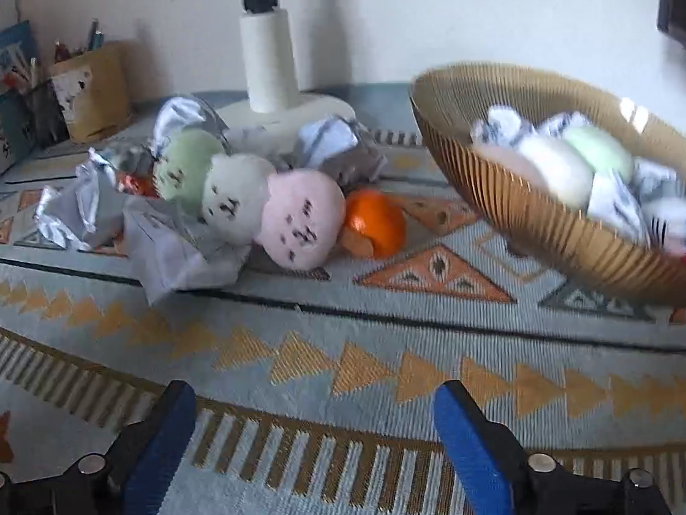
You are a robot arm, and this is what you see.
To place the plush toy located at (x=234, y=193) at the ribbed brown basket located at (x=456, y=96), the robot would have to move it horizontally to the right in the image.
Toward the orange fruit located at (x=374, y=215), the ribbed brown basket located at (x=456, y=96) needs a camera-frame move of 78 mm left, 109 mm down and 61 mm back.
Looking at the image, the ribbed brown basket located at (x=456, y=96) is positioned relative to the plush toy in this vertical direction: up.
